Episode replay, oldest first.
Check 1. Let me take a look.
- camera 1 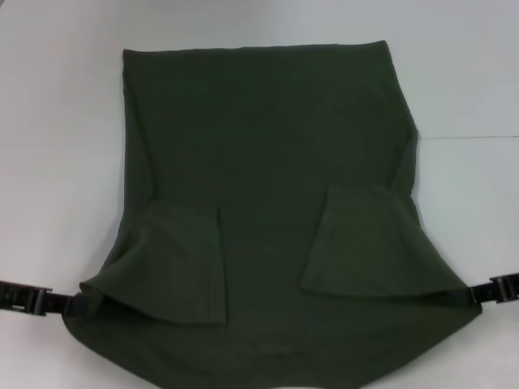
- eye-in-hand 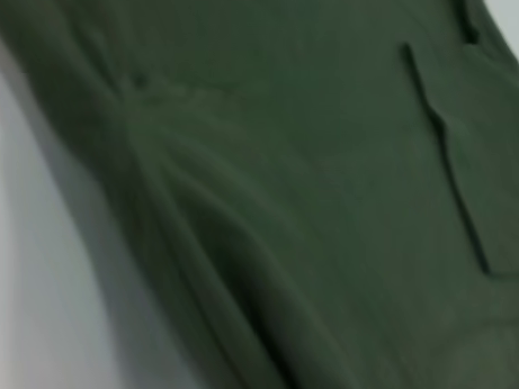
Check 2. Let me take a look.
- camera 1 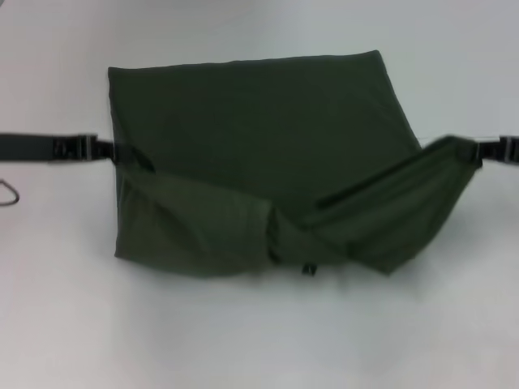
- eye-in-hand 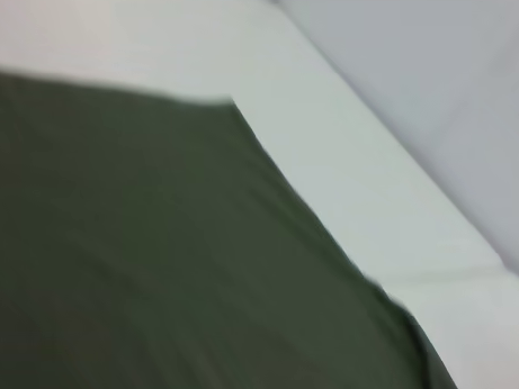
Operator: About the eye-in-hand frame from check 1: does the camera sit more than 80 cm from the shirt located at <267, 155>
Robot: No.
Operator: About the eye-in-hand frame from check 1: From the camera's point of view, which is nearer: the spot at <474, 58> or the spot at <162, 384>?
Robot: The spot at <162, 384>.
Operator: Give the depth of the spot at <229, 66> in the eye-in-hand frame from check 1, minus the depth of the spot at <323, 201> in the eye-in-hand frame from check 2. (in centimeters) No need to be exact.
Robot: -35 cm.
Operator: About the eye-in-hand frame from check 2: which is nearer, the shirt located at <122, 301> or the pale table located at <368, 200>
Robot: The shirt.
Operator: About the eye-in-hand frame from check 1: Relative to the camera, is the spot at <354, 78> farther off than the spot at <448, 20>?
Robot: No.
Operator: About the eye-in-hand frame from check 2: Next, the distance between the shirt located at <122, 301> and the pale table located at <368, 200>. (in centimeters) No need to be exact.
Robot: About 42 cm.
